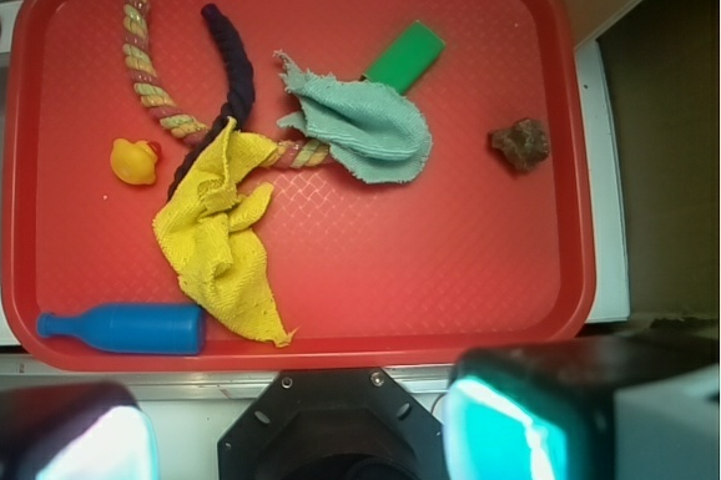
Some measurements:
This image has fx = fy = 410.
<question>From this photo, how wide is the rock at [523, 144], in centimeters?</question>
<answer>3.5 cm</answer>
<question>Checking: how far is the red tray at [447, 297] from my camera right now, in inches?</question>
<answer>11.2 in</answer>
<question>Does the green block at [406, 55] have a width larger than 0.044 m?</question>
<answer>No</answer>
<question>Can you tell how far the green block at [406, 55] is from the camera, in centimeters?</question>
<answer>28.0 cm</answer>
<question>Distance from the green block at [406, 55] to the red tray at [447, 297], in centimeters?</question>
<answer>17.0 cm</answer>
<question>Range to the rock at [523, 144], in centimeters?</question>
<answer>27.8 cm</answer>
